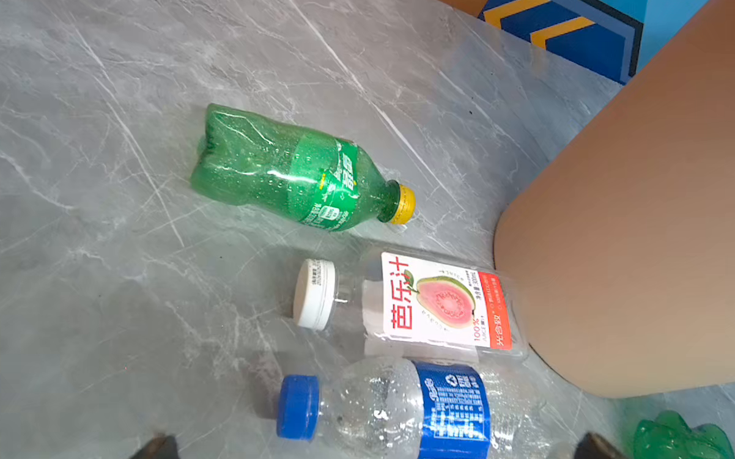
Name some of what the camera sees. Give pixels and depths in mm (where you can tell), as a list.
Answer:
- blue-labelled clear bottle (416, 417)
- guava-labelled clear bottle (434, 302)
- green bottle (295, 169): 262 mm

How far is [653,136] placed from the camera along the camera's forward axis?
23.4cm

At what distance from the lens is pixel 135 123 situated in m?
0.297

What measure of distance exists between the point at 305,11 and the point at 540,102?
1.017 feet

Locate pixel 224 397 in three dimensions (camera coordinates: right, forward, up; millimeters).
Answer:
(-81, 238, -89)

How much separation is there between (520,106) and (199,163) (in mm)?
401

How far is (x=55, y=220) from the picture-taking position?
248 mm

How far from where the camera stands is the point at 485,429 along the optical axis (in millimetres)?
225

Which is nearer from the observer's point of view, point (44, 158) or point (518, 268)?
point (44, 158)

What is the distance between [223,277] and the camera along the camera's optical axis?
0.269 meters

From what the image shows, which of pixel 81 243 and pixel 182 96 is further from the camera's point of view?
pixel 182 96

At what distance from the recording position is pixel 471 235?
0.369m

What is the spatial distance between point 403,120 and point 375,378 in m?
0.258

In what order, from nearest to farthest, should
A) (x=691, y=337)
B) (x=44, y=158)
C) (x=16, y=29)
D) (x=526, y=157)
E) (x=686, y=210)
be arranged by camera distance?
1. (x=686, y=210)
2. (x=691, y=337)
3. (x=44, y=158)
4. (x=16, y=29)
5. (x=526, y=157)

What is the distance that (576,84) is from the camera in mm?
588

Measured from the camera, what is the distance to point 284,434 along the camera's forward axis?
0.702 ft

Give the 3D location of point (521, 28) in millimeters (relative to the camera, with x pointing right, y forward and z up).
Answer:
(229, 600, 279)

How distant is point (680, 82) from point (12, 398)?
379 mm
